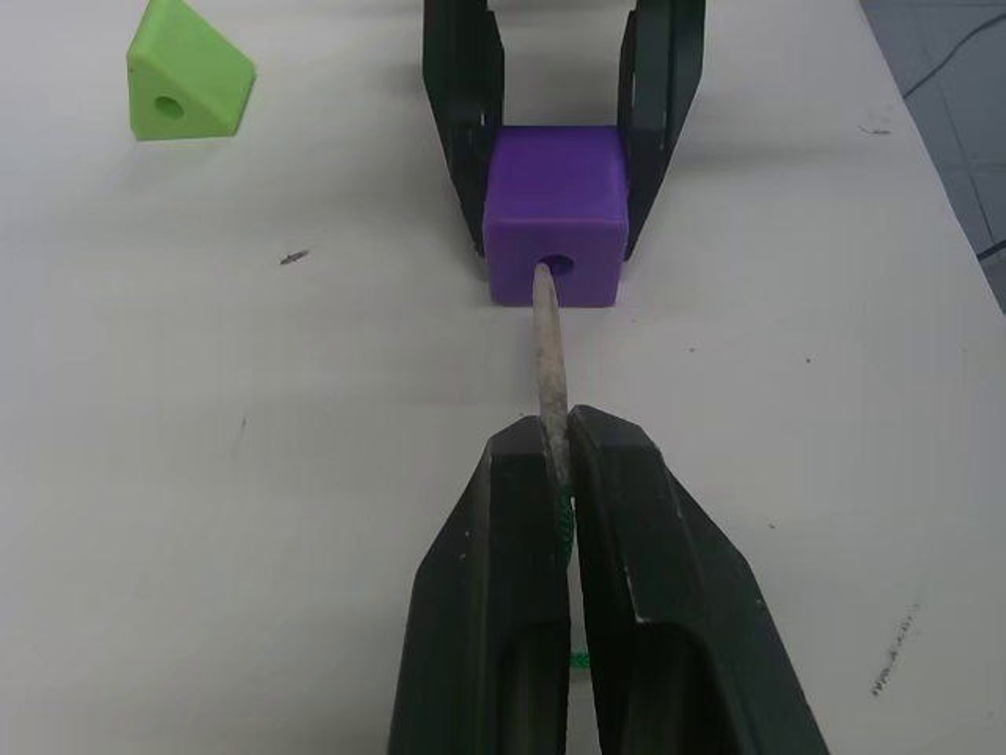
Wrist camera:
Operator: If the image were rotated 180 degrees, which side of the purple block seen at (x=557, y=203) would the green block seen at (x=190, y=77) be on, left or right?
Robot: Right.
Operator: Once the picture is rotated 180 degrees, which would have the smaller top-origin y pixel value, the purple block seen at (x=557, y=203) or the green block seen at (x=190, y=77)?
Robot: The purple block.
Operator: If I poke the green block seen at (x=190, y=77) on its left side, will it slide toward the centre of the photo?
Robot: Yes.
